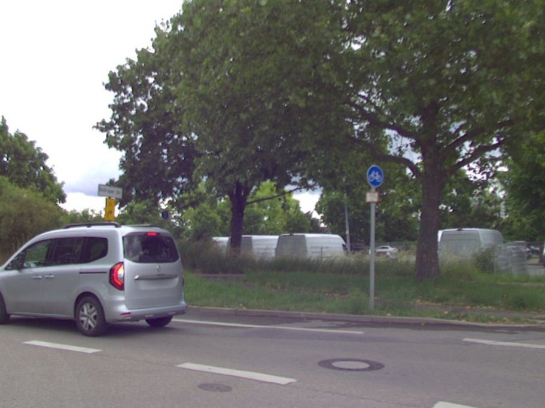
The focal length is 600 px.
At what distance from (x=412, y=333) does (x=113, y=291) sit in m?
4.90

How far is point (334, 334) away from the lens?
9.94 meters

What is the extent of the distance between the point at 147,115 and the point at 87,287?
17.8 meters

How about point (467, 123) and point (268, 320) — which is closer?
point (268, 320)

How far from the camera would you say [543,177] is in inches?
1076

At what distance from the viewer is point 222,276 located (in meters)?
16.6

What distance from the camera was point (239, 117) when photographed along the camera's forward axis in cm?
1678

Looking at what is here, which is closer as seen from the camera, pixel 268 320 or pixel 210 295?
pixel 268 320

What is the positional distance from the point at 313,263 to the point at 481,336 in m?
16.7

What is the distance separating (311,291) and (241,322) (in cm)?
481

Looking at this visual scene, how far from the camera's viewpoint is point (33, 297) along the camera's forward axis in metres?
10.0

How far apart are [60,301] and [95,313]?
0.87 meters

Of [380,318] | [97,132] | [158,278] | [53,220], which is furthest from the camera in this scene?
[53,220]

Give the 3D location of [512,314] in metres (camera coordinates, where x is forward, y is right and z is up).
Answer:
(12.31, 4.67, -2.13)

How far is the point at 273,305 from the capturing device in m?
12.9

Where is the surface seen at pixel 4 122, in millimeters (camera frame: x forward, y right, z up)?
(39191, -18284, 5476)

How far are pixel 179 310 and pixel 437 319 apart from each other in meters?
4.68

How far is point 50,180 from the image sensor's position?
40893mm

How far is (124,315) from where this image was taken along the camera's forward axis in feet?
28.9

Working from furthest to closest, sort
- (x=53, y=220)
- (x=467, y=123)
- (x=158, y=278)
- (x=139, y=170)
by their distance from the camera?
(x=53, y=220) → (x=139, y=170) → (x=467, y=123) → (x=158, y=278)

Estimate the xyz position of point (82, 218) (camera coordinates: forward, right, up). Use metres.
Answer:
(31.60, -10.37, -0.74)

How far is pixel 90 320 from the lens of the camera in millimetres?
9277
